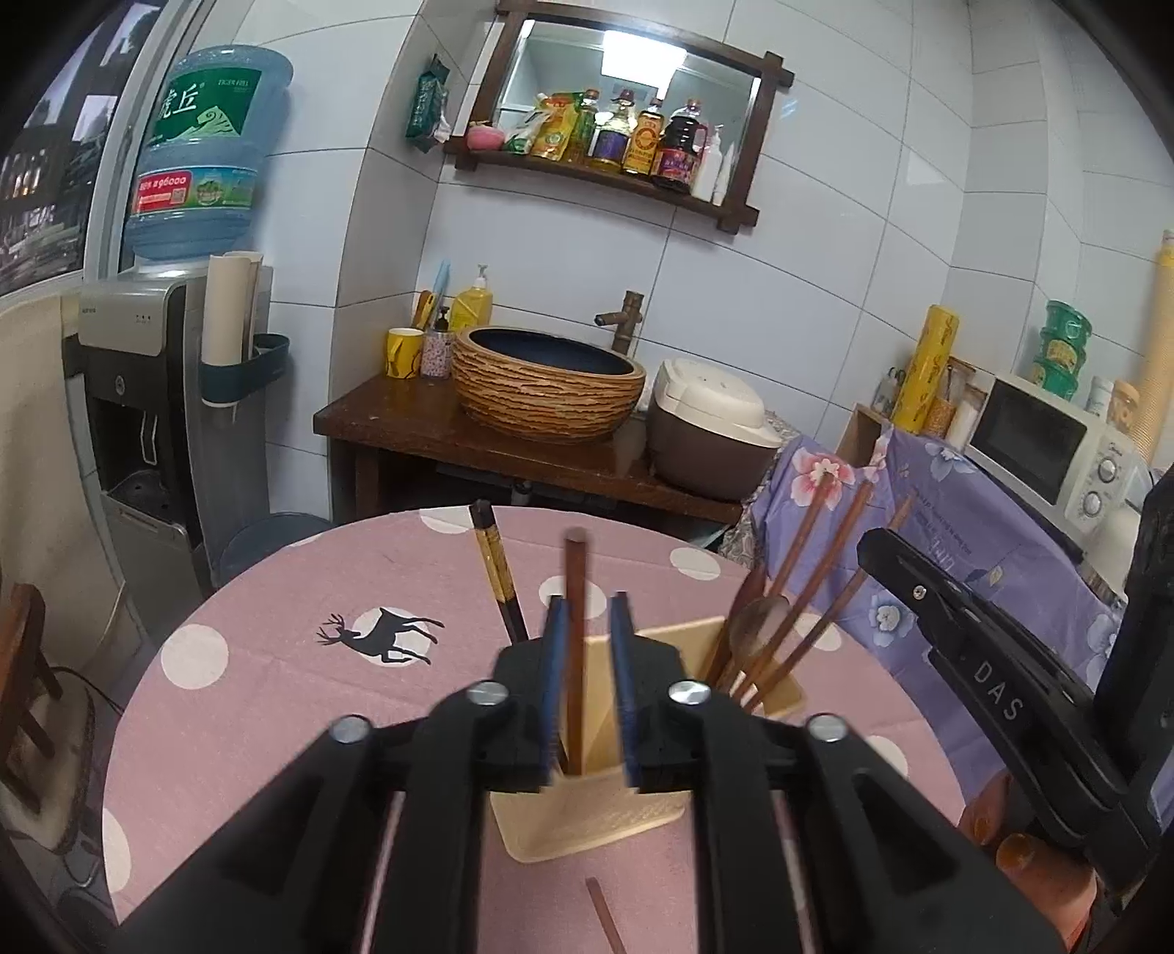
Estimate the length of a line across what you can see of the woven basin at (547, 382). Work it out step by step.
True size ≈ 34.6 cm
Edges: (451, 364), (632, 410)
Size in pixels = sqrt((632 - 451)^2 + (410 - 364)^2) = 187 px
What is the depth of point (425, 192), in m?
0.84
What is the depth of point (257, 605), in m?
0.32
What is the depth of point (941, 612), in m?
0.10
